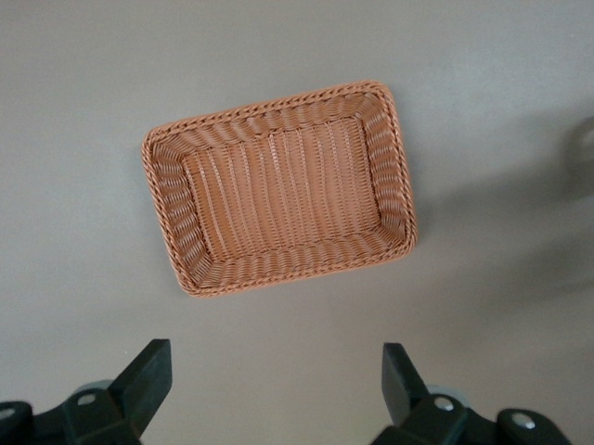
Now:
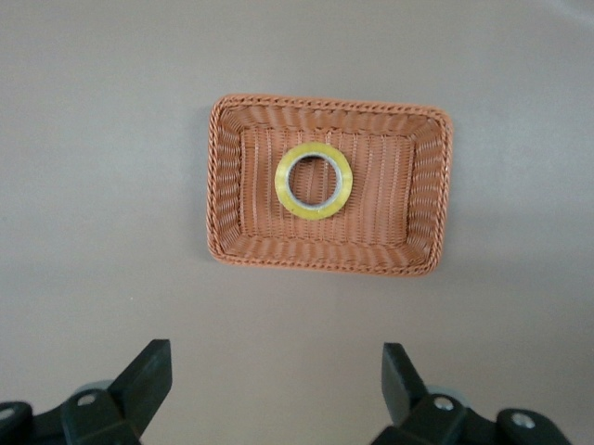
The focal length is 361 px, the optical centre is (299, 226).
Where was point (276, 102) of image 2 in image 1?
[203, 122]
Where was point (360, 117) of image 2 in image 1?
[295, 111]
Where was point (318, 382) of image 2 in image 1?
[333, 385]
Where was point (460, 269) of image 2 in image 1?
[445, 236]
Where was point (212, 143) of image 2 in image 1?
[151, 182]
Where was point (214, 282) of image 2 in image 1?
[201, 315]
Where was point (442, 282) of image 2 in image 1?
[429, 254]
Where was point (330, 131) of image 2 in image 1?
[271, 133]
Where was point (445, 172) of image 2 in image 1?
[397, 145]
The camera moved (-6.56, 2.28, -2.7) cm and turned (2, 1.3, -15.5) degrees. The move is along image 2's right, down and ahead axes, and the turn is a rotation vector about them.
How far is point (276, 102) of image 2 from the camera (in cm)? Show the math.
Same point in image 1: (203, 122)
Lens distortion: small
With the camera's turn undone = (203, 122) rotated by (-2, -1.3, 15.5) degrees = (225, 112)
Disparity in x = 225 - 276 = -51 px
Pixels from centre = 225 - 299 = -74 px
Depth = (focal length * move right - pixels from centre * move ahead) / disparity = (361 * (-6.56) - (-74) * (-2.7)) / (-51) = (-2368.16 - 199.8) / (-51) = -2567.96 / (-51) = 50.4 cm
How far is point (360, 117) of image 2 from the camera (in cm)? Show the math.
Same point in image 1: (295, 111)
Lens distortion: small
With the camera's turn undone = (295, 111) rotated by (-2, -1.3, 15.5) degrees = (316, 127)
Disparity in x = 316 - 360 = -44 px
Pixels from centre = 316 - 299 = 17 px
Depth = (focal length * move right - pixels from centre * move ahead) / disparity = (361 * (-6.56) - 17 * (-2.7)) / (-44) = (-2368.16 - (-45.9)) / (-44) = -2322.26 / (-44) = 52.8 cm
